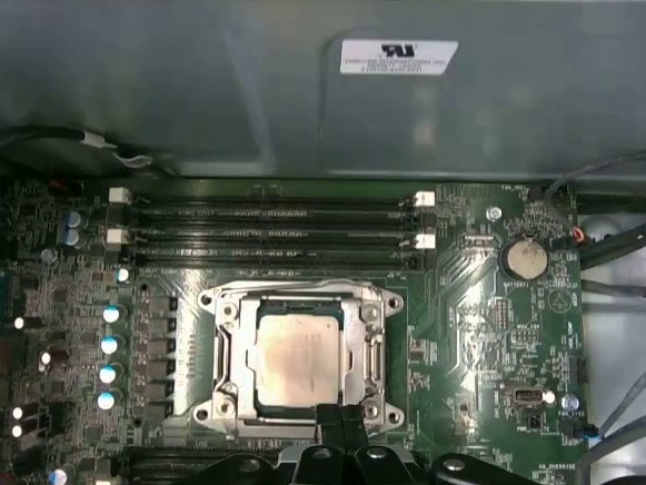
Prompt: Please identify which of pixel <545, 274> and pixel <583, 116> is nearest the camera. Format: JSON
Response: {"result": "pixel <583, 116>"}

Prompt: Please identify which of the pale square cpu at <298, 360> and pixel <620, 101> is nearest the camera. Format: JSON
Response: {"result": "pixel <620, 101>"}

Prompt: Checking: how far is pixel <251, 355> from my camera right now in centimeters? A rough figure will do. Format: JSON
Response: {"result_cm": 21}

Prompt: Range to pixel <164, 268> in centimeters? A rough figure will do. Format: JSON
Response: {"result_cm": 22}

